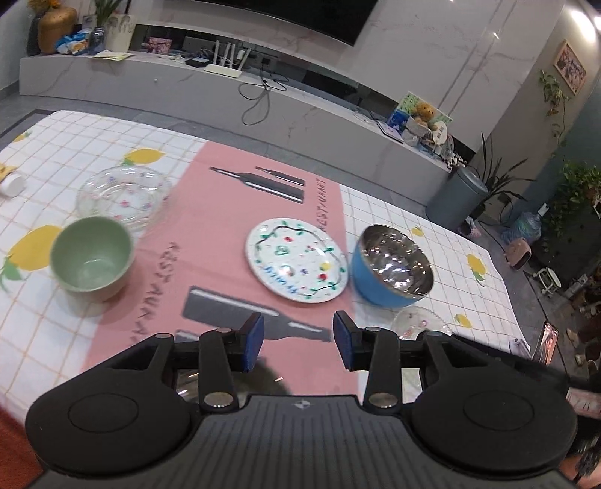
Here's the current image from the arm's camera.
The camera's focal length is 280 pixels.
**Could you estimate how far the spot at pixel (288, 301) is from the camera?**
The camera is 33.1 centimeters from the spot at pixel (288, 301).

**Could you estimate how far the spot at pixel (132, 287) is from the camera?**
The camera is 26.0 centimeters from the spot at pixel (132, 287).

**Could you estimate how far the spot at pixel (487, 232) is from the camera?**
The camera is 197.1 centimeters from the spot at pixel (487, 232).

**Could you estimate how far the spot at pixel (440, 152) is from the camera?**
The camera is 154.1 centimeters from the spot at pixel (440, 152).

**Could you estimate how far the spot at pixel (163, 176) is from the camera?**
The camera is 38.8 centimeters from the spot at pixel (163, 176).

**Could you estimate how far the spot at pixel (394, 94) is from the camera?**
The camera is 141.8 centimeters from the spot at pixel (394, 94).

